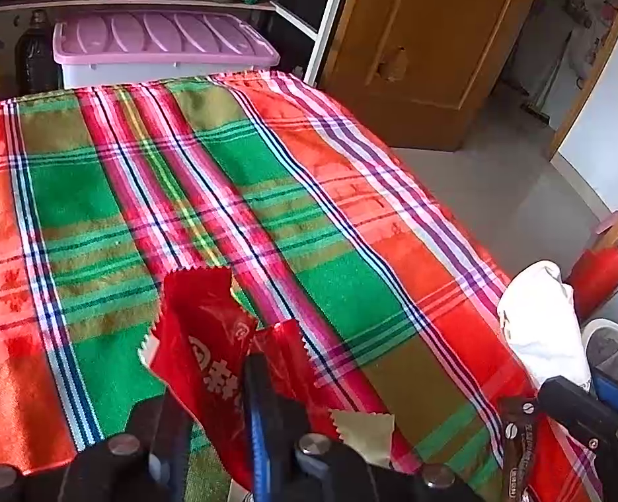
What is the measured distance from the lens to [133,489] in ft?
0.197

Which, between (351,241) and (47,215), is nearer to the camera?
(47,215)

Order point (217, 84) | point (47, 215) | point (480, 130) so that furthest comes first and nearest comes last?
1. point (480, 130)
2. point (217, 84)
3. point (47, 215)

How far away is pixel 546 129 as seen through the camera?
2911 mm

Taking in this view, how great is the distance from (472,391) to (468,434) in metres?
0.024

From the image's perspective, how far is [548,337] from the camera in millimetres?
153

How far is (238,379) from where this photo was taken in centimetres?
10.4

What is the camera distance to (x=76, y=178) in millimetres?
186

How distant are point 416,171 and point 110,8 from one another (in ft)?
3.653

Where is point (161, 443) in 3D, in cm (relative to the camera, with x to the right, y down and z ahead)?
(-2.8, 3.9, 7.0)

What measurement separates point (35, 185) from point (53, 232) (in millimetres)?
34

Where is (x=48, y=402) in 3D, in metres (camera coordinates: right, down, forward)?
(-0.088, 0.054, 0.113)

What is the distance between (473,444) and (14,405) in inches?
7.55

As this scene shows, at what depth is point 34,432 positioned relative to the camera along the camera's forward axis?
10.4 cm

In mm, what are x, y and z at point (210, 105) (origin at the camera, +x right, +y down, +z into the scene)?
(-66, -104, 269)

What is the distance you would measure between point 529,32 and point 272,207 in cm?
328.1

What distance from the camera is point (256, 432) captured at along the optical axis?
7.8cm

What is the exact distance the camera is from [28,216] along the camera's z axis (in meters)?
0.158

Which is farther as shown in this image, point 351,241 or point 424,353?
point 351,241

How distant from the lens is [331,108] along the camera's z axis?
32.6 centimetres

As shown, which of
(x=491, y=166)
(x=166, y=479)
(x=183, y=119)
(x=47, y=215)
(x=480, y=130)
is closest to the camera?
(x=166, y=479)

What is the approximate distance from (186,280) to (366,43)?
1156mm

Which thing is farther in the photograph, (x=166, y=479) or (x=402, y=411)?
(x=402, y=411)
